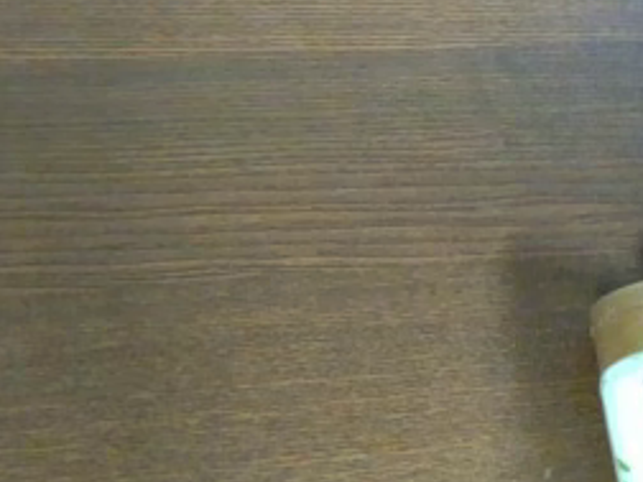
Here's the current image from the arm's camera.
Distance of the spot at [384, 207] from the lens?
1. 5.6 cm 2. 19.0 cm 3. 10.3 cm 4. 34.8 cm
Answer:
4
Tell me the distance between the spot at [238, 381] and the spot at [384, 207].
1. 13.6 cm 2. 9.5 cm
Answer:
2
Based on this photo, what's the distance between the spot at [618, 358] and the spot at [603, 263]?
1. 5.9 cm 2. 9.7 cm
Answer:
1
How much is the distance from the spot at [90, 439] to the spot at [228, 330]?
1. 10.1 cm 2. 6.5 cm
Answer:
2
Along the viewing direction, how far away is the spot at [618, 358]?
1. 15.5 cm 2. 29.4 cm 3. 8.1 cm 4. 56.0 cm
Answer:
2
